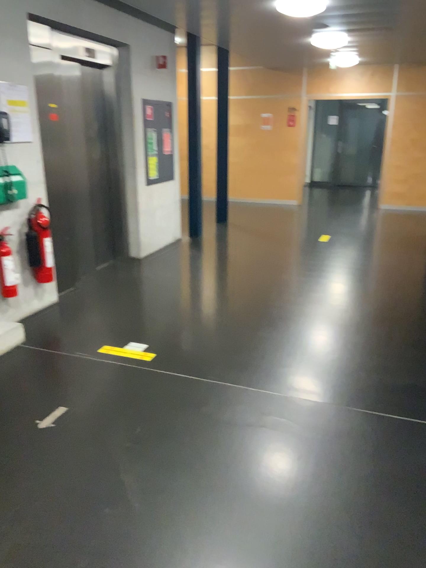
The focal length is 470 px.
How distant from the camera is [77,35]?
410 cm

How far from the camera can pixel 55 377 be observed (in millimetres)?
2938

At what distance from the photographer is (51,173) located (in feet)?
13.8

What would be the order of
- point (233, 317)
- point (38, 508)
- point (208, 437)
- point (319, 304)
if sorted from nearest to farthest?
point (38, 508) → point (208, 437) → point (233, 317) → point (319, 304)

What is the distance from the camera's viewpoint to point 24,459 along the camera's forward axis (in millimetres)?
2209

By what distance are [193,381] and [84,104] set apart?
10.4 ft

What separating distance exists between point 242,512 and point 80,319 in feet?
7.54

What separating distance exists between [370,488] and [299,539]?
1.50ft

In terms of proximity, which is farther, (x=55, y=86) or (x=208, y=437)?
(x=55, y=86)

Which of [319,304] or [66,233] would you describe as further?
[66,233]

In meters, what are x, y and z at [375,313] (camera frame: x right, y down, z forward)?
(1.36, 0.29, 3.96)

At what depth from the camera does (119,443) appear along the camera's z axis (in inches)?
91.2

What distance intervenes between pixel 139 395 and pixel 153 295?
5.64ft

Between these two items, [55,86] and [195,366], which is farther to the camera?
[55,86]

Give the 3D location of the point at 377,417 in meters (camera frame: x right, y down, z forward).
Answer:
(0.89, 0.75, 2.55)

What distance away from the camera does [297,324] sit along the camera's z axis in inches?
147

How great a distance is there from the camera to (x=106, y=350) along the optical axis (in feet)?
10.7

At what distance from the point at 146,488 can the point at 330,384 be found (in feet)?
4.36

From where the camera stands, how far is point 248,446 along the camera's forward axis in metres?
2.30

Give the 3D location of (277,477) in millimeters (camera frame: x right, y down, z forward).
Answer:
(289, 884, 2098)

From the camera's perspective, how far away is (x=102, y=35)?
436cm

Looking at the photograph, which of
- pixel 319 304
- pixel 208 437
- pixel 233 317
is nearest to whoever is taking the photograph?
pixel 208 437

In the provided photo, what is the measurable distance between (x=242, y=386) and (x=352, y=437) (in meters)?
0.73
